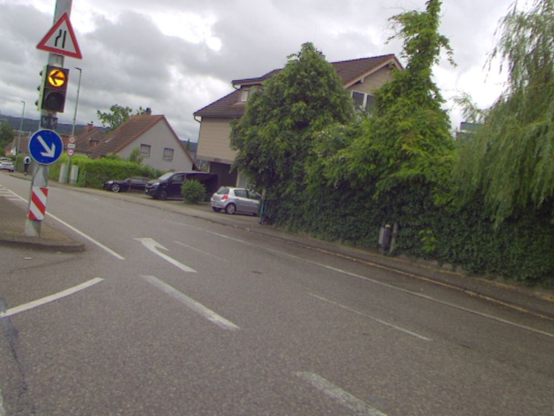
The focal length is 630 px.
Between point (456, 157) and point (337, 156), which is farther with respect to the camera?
point (337, 156)

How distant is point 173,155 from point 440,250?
41.9 metres

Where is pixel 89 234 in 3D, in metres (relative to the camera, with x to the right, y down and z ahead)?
(-4.37, 0.59, 14.49)

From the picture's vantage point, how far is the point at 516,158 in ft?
45.6

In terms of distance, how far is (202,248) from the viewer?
15484 millimetres

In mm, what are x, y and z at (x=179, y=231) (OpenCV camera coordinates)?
(-3094, 713, 19796)

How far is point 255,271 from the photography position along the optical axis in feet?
41.4

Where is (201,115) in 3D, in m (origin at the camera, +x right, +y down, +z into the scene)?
(-5.59, -6.52, 45.91)

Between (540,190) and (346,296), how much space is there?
579cm

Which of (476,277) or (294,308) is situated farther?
(476,277)

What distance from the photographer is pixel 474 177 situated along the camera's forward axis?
15.8 meters

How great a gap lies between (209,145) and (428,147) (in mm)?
27517

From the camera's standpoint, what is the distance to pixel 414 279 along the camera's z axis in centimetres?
1670

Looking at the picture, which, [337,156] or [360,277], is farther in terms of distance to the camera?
[337,156]

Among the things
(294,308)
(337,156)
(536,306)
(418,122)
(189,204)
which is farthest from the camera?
(189,204)

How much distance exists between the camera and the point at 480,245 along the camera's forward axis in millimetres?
17754

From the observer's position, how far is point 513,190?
1415 centimetres

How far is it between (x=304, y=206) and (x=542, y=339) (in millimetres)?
15748

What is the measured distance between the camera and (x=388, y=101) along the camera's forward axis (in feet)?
67.8

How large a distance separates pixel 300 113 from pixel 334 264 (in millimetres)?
10222

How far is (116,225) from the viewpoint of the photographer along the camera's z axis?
18296 millimetres

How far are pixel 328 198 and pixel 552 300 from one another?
9.61 m

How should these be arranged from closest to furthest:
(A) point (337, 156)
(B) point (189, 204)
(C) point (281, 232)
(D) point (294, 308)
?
(D) point (294, 308), (A) point (337, 156), (C) point (281, 232), (B) point (189, 204)
